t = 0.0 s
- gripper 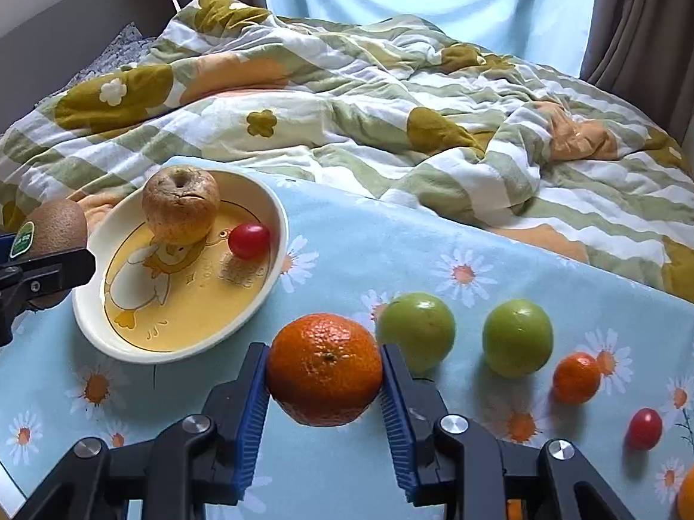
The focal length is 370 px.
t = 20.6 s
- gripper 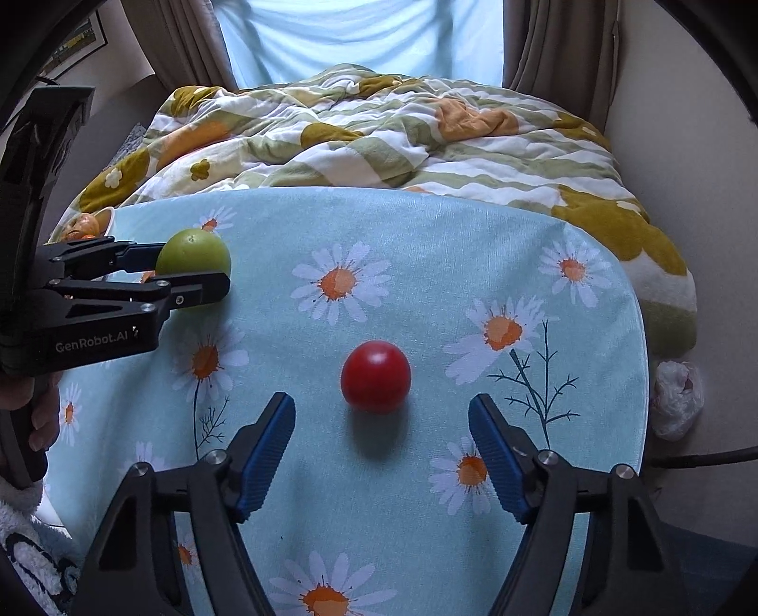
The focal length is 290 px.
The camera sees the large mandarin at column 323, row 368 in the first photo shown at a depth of 0.10 metres.
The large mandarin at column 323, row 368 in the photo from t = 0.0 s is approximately 0.03 metres in width.
